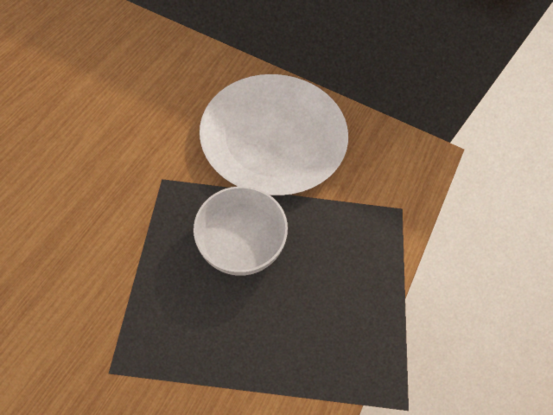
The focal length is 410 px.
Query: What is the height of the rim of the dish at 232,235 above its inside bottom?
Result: 1.3 inches
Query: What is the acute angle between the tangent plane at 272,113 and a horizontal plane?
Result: 0 degrees
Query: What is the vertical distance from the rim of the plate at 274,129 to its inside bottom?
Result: 0.5 inches
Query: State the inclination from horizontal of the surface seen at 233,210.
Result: 0 degrees
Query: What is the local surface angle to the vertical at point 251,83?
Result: 68 degrees
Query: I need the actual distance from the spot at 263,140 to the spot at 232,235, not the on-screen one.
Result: 6.6 inches
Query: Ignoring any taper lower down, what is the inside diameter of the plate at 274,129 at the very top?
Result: 8.8 inches
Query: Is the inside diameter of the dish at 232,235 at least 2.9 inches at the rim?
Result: yes
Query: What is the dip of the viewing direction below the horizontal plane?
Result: 63 degrees
